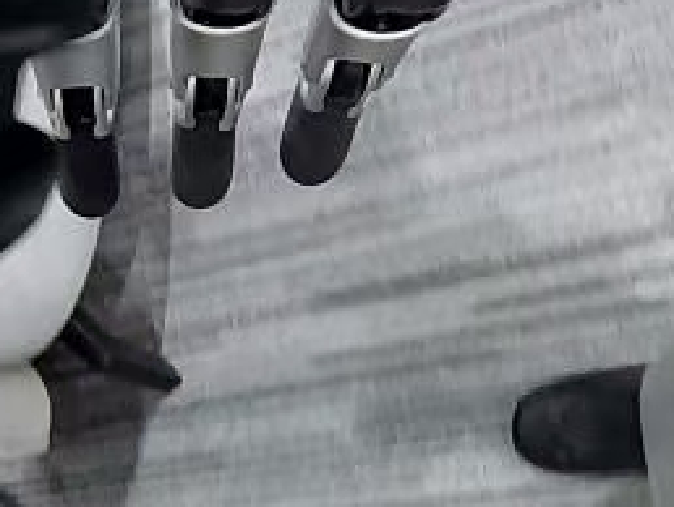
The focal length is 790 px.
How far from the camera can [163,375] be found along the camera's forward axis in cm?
60.5

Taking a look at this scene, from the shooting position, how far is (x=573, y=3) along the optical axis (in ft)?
1.98

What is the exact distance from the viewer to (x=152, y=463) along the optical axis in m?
0.62

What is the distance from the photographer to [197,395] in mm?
617

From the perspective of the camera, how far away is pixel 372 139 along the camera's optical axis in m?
0.61

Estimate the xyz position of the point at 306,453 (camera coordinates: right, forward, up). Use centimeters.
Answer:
(-2.4, 59.9, -14.8)

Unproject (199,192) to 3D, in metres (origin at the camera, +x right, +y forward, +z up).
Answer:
(-0.032, 0.182, 0.014)

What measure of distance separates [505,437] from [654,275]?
14.2 cm

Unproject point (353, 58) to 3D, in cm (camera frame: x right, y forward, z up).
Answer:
(0.2, 13.5, 3.2)

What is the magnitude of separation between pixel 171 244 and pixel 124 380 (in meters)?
0.12

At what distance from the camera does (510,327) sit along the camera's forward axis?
1.917 feet

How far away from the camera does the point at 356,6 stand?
0.11 meters

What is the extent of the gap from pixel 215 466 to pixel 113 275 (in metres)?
0.17

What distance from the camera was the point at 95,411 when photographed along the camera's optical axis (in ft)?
2.08

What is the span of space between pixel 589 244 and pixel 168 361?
1.028 feet

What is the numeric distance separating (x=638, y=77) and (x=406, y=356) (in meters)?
0.24

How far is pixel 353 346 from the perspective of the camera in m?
0.60

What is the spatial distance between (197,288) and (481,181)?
0.737 ft
